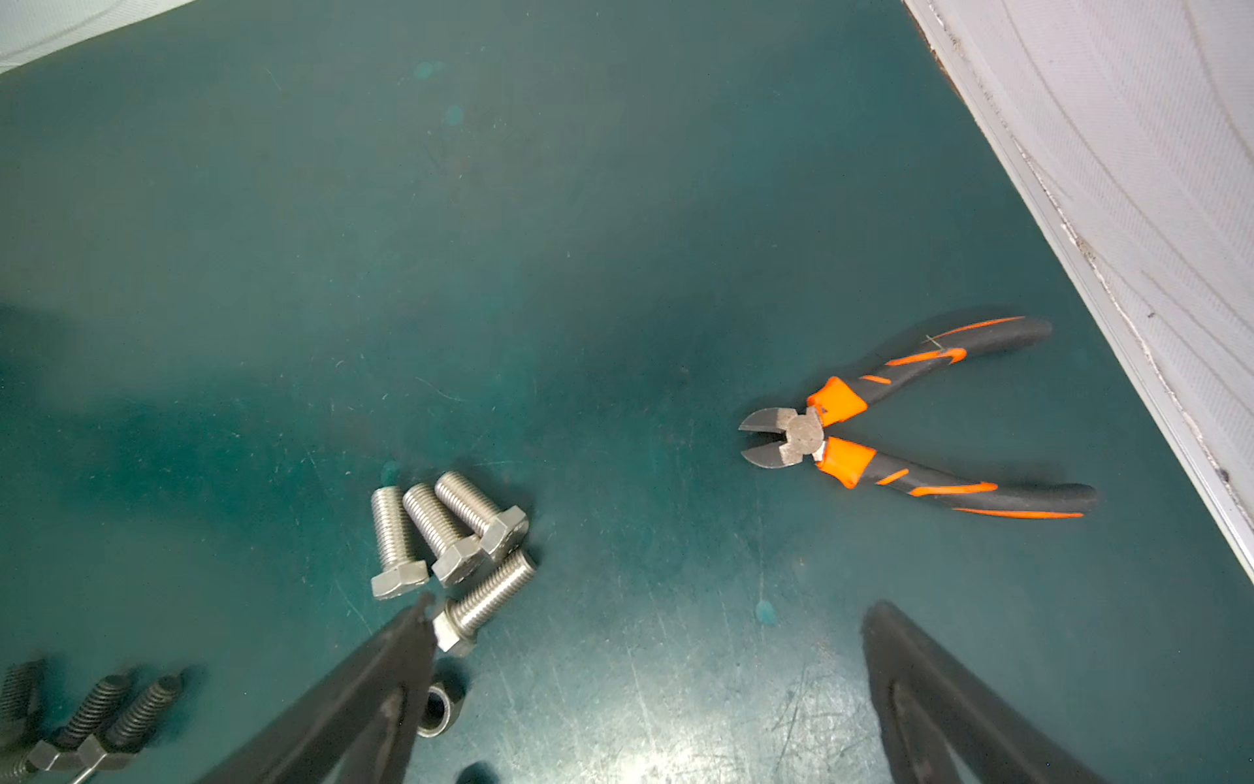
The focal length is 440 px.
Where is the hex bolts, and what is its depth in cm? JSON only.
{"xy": [448, 536], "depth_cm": 22.4}
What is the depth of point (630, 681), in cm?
21.7
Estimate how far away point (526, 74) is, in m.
0.302
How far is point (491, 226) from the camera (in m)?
0.278
